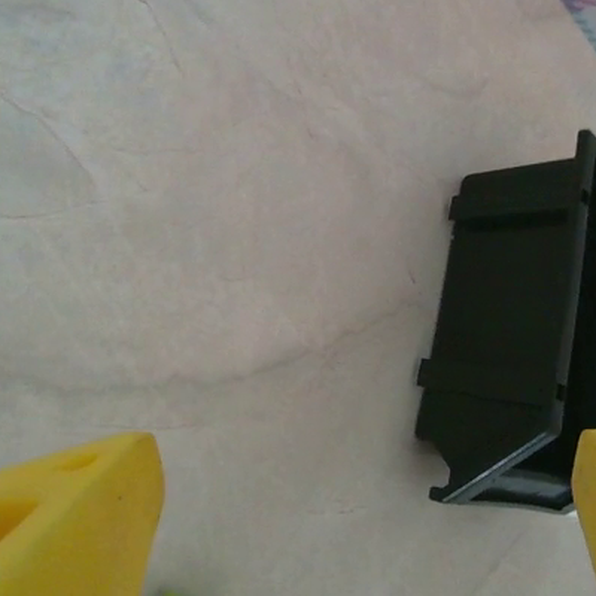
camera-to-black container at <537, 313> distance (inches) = 10.3
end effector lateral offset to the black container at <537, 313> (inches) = 3.1 right
